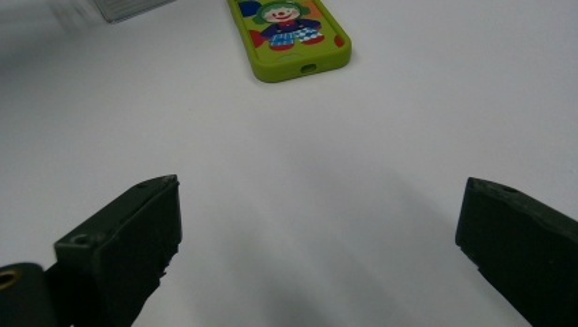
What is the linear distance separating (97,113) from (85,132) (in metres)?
0.02

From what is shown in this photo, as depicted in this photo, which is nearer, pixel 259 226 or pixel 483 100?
pixel 259 226

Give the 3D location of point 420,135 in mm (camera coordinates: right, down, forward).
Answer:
(78, -16, 175)

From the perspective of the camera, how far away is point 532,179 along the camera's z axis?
0.15m

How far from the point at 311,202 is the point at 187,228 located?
2.54 inches

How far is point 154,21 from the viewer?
0.28 metres

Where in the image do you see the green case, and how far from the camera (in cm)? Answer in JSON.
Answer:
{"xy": [289, 34], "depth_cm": 22.8}

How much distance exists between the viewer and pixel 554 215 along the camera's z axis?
6.4 centimetres

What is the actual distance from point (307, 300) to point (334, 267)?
0.061 feet

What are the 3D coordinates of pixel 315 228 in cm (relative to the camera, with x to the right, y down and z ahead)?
(1.3, 3.2, 14.5)

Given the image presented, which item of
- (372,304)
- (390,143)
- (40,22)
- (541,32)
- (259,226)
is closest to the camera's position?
(372,304)

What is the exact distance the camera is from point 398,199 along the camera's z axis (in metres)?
0.15

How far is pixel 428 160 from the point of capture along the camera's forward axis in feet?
0.54

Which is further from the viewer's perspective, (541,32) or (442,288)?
(541,32)

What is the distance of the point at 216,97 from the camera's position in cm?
20.7

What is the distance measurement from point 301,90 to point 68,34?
0.23 meters

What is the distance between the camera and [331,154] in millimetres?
171

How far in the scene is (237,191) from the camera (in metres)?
0.16
